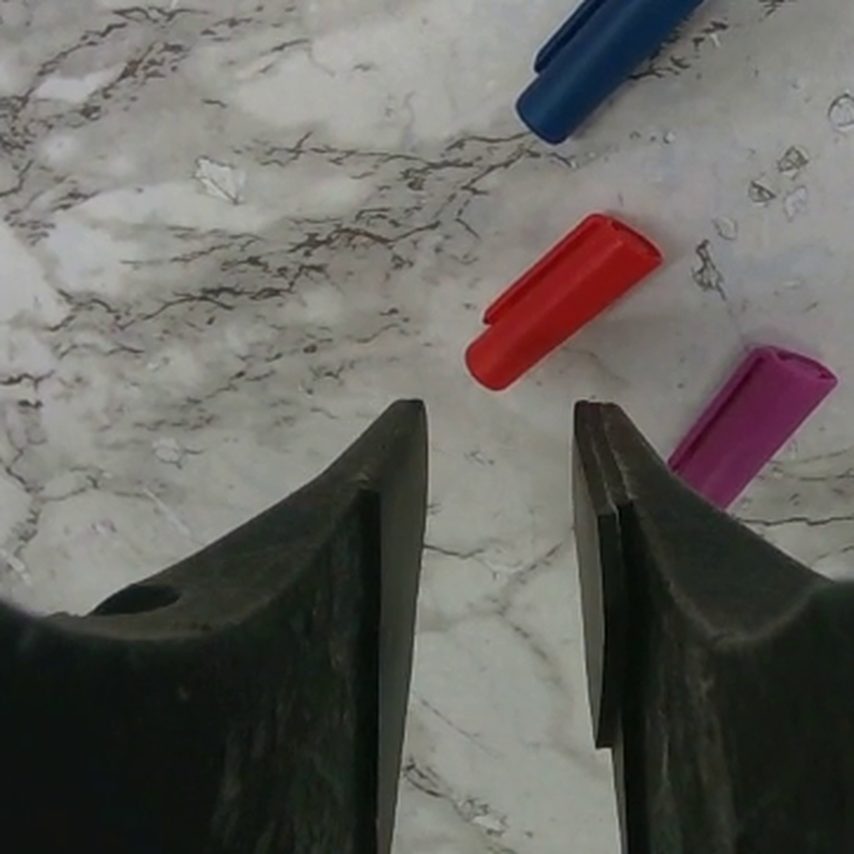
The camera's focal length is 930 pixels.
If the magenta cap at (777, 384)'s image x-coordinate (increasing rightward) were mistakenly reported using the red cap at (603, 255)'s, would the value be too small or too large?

too small

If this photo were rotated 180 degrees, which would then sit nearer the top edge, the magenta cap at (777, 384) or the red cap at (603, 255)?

the magenta cap

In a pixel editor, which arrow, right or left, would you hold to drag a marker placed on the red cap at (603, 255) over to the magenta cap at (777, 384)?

right

